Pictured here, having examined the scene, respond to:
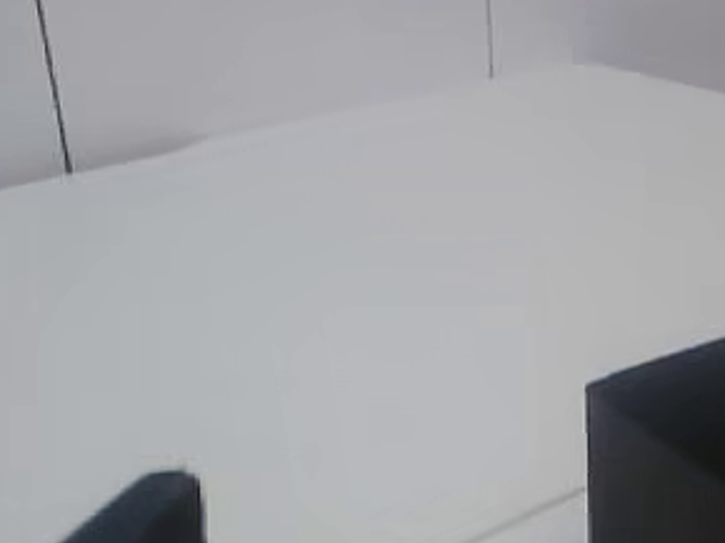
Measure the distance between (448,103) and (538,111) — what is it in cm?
8.6

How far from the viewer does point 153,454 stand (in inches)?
21.84

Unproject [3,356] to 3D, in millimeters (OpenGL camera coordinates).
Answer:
(-182, -43, -665)

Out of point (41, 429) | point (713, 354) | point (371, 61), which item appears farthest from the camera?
point (371, 61)

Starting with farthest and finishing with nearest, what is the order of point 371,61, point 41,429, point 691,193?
1. point 371,61
2. point 691,193
3. point 41,429

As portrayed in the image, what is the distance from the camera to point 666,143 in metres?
0.904

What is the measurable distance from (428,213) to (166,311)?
0.637ft

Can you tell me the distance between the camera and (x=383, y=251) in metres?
0.753

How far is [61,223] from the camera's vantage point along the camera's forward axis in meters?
0.849

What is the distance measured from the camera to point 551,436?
53.3 centimetres

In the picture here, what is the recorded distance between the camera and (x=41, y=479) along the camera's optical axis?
547mm

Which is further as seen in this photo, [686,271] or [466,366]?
[686,271]

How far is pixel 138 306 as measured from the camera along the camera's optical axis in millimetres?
708

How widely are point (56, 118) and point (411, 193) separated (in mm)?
280

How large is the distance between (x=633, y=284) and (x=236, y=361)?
220 millimetres

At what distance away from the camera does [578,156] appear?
88.9 centimetres

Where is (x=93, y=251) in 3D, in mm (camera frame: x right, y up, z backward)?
(-166, 13, -798)

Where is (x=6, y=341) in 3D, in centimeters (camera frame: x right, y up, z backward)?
(-18.5, -3.6, -68.1)

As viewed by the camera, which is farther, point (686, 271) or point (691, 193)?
point (691, 193)

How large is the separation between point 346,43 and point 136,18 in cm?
17.6

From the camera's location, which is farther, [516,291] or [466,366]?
[516,291]

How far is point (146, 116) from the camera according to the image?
968 millimetres

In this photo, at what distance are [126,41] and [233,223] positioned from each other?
0.678 ft
